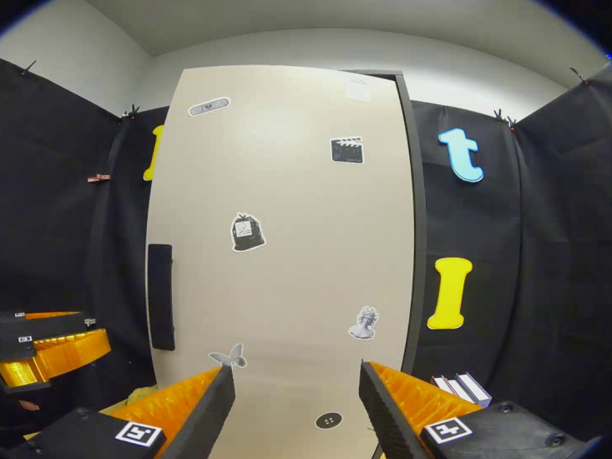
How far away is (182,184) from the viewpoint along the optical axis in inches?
14.85

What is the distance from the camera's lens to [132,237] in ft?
3.161

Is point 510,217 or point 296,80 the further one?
point 510,217

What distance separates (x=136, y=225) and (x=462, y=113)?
186.2 cm

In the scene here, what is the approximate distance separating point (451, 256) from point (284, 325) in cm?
99.5

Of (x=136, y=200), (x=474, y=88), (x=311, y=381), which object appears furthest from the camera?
(x=474, y=88)

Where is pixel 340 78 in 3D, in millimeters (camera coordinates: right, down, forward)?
(66, -315, 417)

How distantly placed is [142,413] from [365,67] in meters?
2.006

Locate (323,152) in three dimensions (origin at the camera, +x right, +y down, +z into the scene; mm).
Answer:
(27, -133, 392)

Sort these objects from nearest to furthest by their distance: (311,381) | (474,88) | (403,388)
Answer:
(403,388), (311,381), (474,88)

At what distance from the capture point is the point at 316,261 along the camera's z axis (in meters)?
0.366

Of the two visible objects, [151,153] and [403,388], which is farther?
[151,153]

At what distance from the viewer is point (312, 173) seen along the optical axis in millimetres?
386

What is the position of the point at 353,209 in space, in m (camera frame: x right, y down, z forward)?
(0.068, -0.032, 0.379)

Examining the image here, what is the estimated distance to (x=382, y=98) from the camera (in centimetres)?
41.6

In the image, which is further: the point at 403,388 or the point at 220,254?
the point at 220,254

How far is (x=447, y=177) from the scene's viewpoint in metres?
1.177

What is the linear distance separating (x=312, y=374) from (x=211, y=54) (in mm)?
2382

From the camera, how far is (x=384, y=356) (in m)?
0.347

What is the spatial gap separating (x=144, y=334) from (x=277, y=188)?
3.302 feet

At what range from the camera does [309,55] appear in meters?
1.530

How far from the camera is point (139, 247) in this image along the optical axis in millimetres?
953

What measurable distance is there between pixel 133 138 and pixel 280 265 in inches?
50.30
